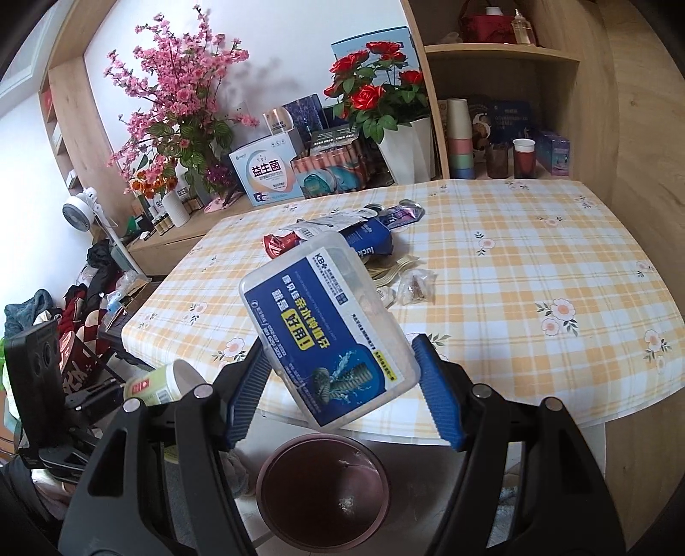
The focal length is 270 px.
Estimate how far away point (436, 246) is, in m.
0.430
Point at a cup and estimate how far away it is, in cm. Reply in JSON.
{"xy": [159, 383], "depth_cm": 14.9}
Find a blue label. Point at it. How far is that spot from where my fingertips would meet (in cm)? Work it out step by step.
Where the fingertips would meet: pixel (345, 347), depth ≈ 12.9 cm
Blue label: pixel (326, 329), depth ≈ 10.4 cm
Forward = object depth - fingertip depth = 10.4 - 12.9 = -2.5 cm
Right of the fingertips ≈ -0.8 cm
Down from the fingertips ≈ -1.4 cm
Distance = √(forward² + right² + down²) = √((-2.5)² + (-0.8)² + (-1.4)²) = 3.0 cm
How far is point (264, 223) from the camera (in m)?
0.722
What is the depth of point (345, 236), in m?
0.438
